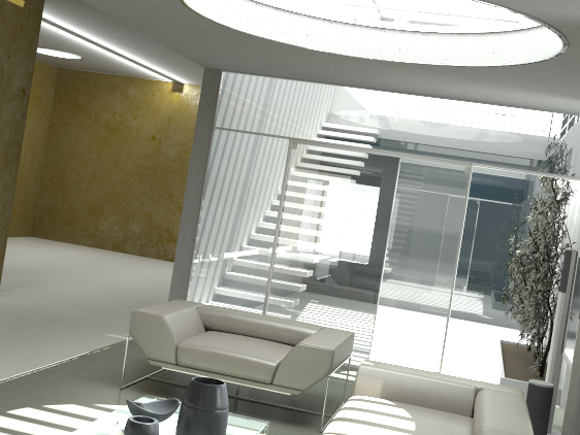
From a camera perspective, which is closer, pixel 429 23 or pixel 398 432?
pixel 398 432

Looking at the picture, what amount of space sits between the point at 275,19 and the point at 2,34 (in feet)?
12.1

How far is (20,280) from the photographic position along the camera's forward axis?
11.2 metres

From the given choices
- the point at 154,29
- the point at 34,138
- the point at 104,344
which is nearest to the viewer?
the point at 154,29

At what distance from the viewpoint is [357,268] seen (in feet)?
29.2

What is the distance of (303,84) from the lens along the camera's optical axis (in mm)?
9058

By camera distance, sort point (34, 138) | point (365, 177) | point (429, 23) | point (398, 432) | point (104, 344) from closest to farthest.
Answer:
point (398, 432) → point (429, 23) → point (104, 344) → point (365, 177) → point (34, 138)

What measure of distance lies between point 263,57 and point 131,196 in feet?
31.4

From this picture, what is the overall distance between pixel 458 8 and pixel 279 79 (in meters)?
3.19

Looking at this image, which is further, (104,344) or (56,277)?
(56,277)

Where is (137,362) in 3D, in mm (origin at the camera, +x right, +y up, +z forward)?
(-1253, -1190, 7531)

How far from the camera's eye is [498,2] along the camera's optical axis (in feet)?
15.5

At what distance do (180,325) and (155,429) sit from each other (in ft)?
6.75

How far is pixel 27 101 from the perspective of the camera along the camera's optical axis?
991 centimetres

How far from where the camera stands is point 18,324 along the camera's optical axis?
8.35 metres

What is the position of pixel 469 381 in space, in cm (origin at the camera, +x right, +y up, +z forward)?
(110, -102, 573)

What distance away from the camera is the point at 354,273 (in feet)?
29.2

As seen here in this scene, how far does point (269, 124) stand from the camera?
9.13m

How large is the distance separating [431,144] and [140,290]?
5001 millimetres

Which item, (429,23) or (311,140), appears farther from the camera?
(311,140)

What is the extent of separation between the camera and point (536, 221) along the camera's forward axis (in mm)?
10939

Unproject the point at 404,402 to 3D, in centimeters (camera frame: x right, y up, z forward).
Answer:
(69, -112, 561)

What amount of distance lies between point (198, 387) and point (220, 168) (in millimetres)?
4657
